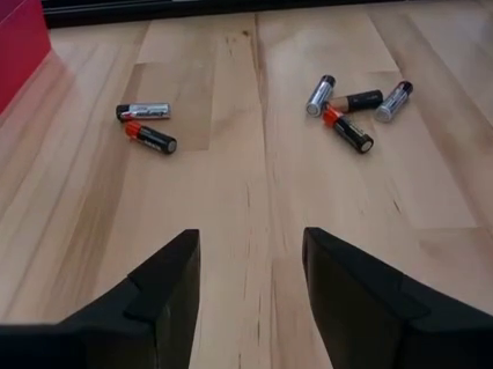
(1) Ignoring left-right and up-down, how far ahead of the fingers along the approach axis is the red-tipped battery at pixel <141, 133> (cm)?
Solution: 21.5 cm from the fingertips.
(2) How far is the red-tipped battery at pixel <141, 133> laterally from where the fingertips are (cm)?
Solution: Looks like 7.7 cm left.
